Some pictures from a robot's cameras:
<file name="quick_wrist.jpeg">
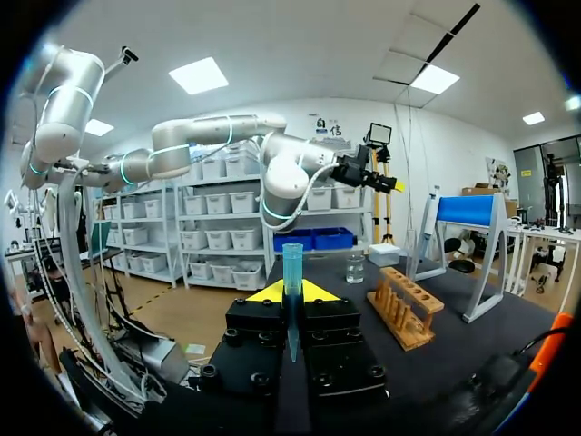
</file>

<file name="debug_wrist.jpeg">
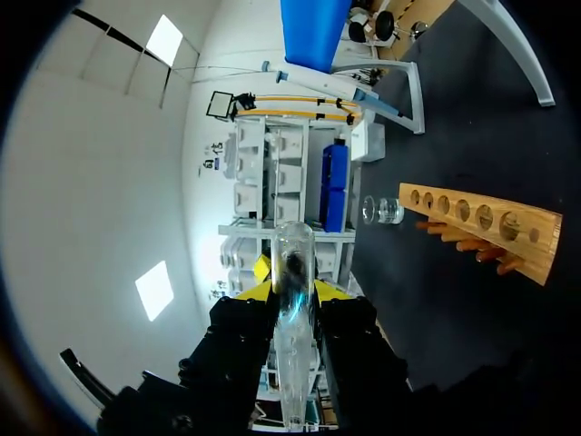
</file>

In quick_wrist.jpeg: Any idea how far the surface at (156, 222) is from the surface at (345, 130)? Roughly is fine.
~336 cm

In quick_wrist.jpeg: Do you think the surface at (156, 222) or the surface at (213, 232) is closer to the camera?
the surface at (213, 232)

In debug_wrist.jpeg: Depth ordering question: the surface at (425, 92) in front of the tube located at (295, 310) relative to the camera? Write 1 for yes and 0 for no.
0

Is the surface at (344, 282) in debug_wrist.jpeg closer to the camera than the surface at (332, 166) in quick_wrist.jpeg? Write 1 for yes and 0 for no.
0

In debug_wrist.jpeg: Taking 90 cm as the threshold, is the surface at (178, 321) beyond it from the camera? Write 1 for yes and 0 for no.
1

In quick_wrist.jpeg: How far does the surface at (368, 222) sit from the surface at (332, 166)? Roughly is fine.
~221 cm

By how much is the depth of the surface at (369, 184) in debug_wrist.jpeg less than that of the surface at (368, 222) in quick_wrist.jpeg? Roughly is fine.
183 cm

